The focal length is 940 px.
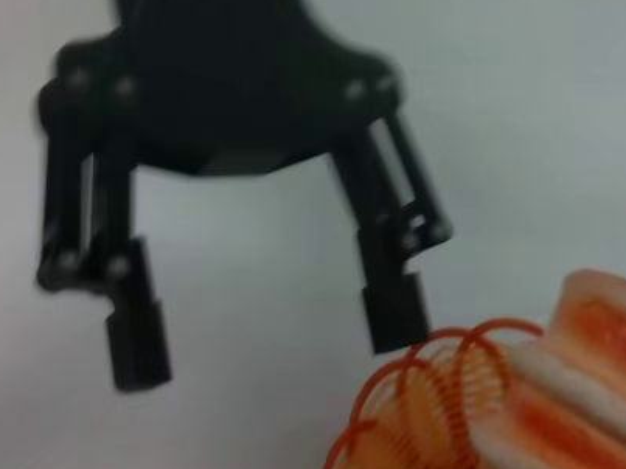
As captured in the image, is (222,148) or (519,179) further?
(519,179)

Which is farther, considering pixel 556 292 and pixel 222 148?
pixel 556 292

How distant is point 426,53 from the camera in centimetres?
48.2

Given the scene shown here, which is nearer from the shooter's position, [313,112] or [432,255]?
[313,112]

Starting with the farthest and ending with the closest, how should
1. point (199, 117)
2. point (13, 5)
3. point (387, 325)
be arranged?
point (13, 5)
point (387, 325)
point (199, 117)

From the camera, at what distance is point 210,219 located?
1.321 feet

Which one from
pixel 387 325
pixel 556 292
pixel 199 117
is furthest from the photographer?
pixel 556 292

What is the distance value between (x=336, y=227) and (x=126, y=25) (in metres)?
0.205

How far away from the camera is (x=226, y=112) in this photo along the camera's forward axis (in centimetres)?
21.6

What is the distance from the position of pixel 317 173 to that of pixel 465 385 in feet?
0.452

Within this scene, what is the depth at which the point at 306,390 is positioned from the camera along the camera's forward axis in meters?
0.356

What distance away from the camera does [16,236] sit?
38.9 cm

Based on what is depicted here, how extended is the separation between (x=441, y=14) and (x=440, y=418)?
260 millimetres

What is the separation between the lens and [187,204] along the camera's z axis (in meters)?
0.406

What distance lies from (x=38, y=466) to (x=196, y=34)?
18.1 cm

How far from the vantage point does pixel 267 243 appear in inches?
15.65

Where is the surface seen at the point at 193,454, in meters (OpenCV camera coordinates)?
(-0.041, 0.076, 0.338)

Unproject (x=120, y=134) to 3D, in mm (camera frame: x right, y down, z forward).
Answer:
(-43, -22, 213)

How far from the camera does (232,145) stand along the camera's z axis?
0.217 meters

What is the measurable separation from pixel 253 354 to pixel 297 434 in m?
0.036

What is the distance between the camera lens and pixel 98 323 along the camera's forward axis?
36.7 centimetres

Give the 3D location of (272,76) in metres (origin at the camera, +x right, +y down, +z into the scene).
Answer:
(-0.010, -0.037, 0.221)
